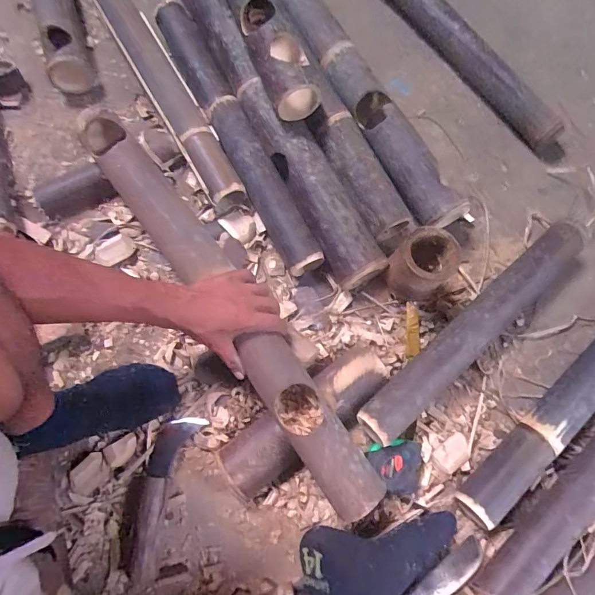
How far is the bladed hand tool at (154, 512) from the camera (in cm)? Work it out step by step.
Edge pixels: (191, 417), (133, 587)
Actual span across the line of sight ≈ 26.2 cm
Span in pixels = sqrt((191 - 133)^2 + (587 - 417)^2) = 180 px
Focal length ≈ 400 px
Distance = focal length * actual span / span in pixels = 400 * 26.2 / 180 = 58.2 cm
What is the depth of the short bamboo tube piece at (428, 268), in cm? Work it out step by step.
Edge pixels: (391, 293), (452, 235)
Actual span across the line of sight ≈ 13.5 cm
Span in pixels = sqrt((452 - 391)^2 + (293 - 235)^2) = 84 px
Distance = focal length * actual span / span in pixels = 400 * 13.5 / 84 = 64.3 cm
